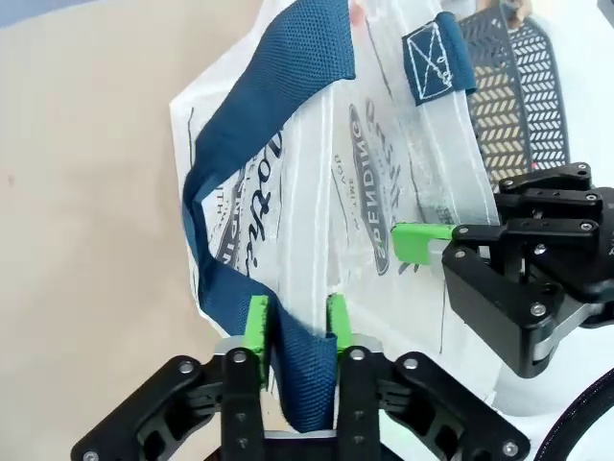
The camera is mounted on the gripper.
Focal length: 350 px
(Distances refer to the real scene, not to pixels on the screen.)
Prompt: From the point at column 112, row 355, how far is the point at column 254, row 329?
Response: 0.300 metres

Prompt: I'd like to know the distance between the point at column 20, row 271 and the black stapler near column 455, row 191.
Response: no black stapler in this image

